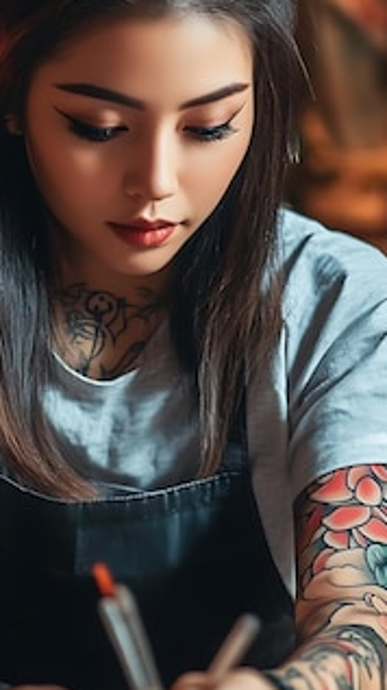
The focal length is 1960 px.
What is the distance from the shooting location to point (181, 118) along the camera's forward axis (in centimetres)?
147

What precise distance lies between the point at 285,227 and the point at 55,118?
303 mm

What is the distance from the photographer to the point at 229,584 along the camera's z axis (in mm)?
1714

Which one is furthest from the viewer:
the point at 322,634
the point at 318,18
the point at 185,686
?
the point at 318,18

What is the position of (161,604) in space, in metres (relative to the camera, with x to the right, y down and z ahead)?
(-0.03, 0.23, 1.71)

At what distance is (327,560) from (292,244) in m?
0.32

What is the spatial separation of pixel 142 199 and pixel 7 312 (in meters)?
0.23

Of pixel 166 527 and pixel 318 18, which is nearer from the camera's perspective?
pixel 166 527

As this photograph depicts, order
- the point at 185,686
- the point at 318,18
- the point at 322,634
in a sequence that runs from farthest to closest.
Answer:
the point at 318,18
the point at 322,634
the point at 185,686

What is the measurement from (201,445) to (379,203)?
3729 millimetres

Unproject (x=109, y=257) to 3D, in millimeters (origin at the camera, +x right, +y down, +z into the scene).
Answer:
(-66, -68, 1541)

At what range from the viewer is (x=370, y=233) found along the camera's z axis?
17.5ft

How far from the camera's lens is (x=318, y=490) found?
1596 mm

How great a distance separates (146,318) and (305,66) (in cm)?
26

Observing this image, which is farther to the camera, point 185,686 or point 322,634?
point 322,634

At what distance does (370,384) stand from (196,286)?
0.18 metres

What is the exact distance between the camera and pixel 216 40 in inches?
58.9

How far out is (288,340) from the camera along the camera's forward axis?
66.4 inches

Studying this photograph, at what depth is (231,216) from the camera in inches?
66.1

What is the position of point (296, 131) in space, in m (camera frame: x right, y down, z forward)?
(0.09, -0.19, 1.72)

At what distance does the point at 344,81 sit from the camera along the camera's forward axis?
17.9ft

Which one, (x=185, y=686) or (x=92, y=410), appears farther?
(x=92, y=410)

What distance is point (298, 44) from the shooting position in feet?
5.59
